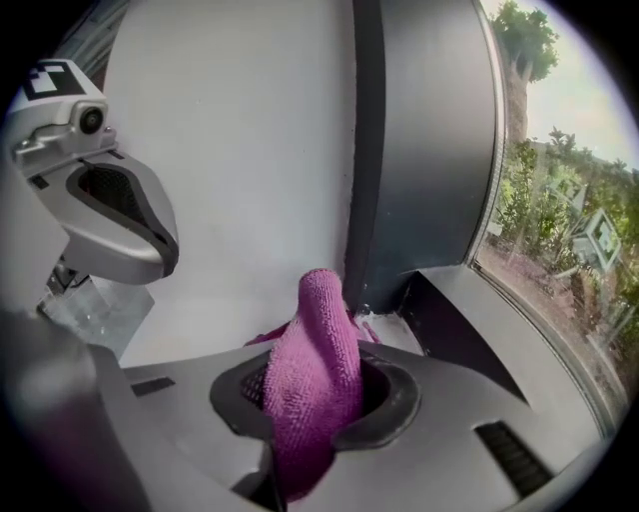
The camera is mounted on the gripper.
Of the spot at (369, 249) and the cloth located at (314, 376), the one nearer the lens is the cloth located at (314, 376).
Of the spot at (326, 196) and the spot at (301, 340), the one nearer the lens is the spot at (301, 340).
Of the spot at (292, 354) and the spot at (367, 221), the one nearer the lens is the spot at (292, 354).
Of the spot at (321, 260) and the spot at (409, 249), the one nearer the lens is the spot at (409, 249).
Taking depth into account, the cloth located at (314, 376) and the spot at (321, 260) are 0.101 metres apart.
